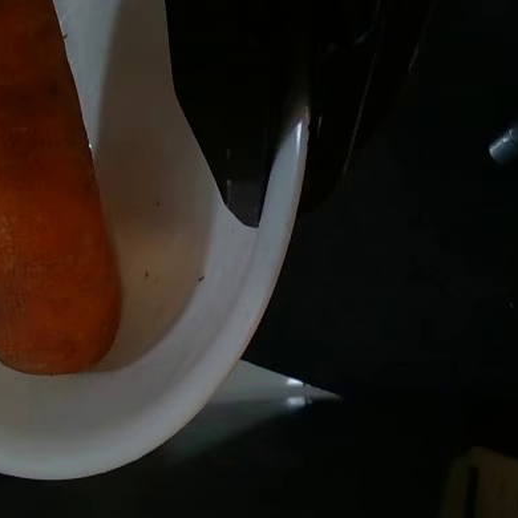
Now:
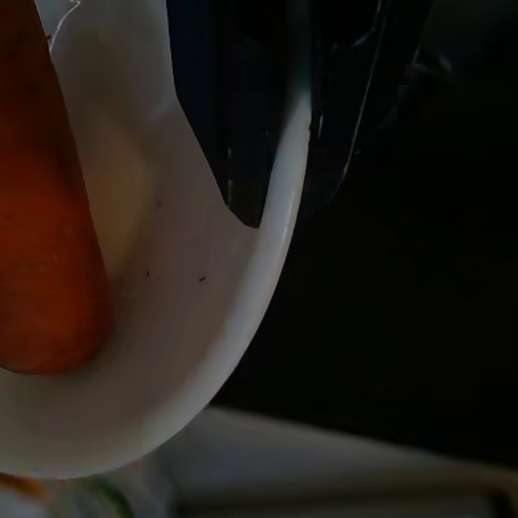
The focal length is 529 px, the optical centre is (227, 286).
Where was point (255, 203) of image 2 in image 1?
on the gripper
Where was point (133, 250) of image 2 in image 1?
moved
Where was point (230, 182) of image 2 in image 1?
on the gripper
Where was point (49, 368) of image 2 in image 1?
on the gripper
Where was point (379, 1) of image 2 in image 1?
on the gripper
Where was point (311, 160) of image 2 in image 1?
on the gripper
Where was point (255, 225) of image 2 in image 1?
on the gripper
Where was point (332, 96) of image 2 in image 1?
on the gripper
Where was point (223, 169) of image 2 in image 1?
on the gripper
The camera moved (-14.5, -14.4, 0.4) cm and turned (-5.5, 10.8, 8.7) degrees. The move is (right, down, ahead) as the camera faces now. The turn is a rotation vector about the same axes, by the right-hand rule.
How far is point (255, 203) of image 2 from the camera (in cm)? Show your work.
In image 1: it moves with the camera, so can't triangulate
Estimated depth ~ 7.9 cm
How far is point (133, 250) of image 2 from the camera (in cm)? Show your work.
In image 1: it moved, so can't triangulate
Estimated depth ~ 13.2 cm
